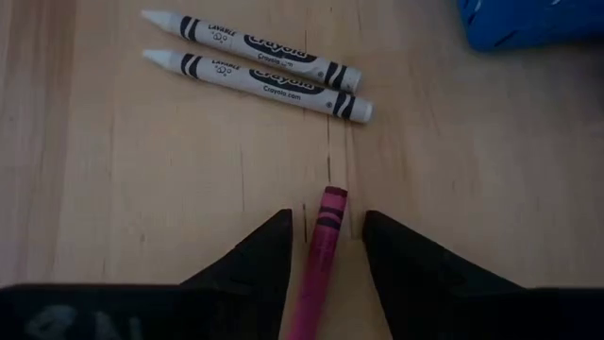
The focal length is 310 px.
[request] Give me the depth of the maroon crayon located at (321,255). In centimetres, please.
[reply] 9.4
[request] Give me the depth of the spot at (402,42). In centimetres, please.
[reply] 11.3
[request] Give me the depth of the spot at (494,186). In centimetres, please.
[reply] 10.2
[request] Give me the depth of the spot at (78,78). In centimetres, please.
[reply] 10.9
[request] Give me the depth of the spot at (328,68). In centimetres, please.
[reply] 10.4
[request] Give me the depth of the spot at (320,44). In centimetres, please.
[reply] 11.3
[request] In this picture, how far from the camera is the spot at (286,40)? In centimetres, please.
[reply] 11.3
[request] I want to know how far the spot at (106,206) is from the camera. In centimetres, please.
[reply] 10.3
